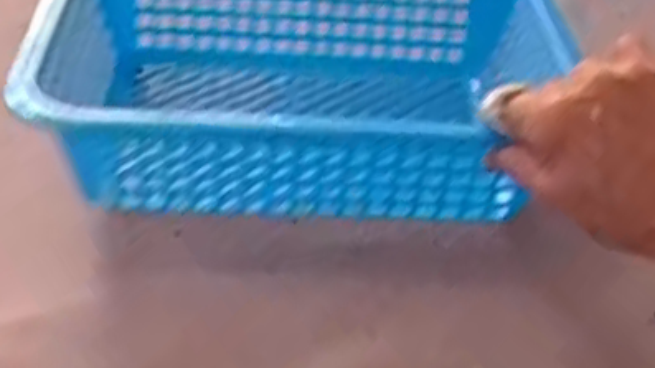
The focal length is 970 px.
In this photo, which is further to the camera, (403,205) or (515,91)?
(403,205)

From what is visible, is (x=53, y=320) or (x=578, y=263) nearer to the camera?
(x=53, y=320)

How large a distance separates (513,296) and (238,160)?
0.160m

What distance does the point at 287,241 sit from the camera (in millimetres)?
563

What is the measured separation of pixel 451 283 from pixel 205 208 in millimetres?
137

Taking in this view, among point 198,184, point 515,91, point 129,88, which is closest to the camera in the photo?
point 515,91

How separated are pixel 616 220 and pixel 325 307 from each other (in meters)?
0.155

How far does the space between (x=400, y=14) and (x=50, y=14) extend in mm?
234

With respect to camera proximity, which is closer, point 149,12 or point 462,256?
point 462,256

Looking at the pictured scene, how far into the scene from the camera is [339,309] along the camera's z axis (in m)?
0.499

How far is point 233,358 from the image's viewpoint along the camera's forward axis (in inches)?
18.11

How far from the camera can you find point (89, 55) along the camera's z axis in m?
0.587

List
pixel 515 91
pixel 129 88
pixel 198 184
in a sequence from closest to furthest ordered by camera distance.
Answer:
1. pixel 515 91
2. pixel 198 184
3. pixel 129 88

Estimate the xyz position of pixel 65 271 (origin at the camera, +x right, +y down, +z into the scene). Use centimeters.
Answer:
(-13.3, 4.4, 49.4)

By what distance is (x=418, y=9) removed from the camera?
65.0 centimetres

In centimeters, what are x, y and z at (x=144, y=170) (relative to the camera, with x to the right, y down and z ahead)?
(-9.4, -0.7, 49.6)

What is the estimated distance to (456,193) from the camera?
52.1 cm

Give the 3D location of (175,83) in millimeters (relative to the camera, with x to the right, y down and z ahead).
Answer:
(-101, -67, 645)

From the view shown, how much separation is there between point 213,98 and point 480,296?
24.0 centimetres

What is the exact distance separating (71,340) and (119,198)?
0.086 m

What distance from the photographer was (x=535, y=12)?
22.55 inches

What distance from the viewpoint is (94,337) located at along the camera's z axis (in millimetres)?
460

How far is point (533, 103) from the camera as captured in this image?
1.403ft
